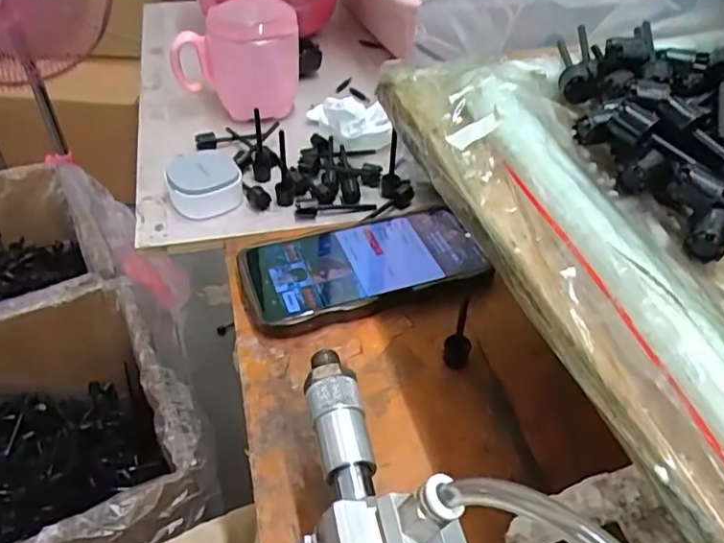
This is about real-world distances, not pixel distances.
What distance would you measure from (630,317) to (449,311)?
196mm

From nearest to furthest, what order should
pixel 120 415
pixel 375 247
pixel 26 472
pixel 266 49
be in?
pixel 375 247 → pixel 266 49 → pixel 26 472 → pixel 120 415

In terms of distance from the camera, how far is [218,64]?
558 mm

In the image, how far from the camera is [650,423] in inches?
7.02

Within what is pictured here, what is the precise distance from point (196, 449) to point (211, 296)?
810mm

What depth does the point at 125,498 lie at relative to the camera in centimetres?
56.7

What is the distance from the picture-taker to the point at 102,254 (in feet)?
2.697

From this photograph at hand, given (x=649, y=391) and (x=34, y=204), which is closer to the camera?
(x=649, y=391)

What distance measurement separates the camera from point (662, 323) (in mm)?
188

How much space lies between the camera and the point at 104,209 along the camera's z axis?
101.4 centimetres

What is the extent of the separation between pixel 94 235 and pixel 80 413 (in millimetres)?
248

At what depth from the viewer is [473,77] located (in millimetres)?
311

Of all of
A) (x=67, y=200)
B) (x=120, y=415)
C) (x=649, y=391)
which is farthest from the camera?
(x=67, y=200)

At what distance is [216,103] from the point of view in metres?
0.571

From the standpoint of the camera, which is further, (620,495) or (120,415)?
(120,415)

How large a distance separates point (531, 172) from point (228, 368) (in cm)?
88.7

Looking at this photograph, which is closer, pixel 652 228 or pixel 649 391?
pixel 649 391

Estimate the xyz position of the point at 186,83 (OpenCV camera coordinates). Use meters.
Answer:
(-0.165, -0.176, 0.567)

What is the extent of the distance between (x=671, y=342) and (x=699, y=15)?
268 millimetres

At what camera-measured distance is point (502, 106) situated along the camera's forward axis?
0.292 metres

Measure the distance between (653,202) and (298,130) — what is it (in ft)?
1.235

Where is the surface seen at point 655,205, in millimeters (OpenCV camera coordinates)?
(121, -27, 250)

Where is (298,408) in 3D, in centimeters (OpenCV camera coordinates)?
(-3.6, 7.7, 34.1)
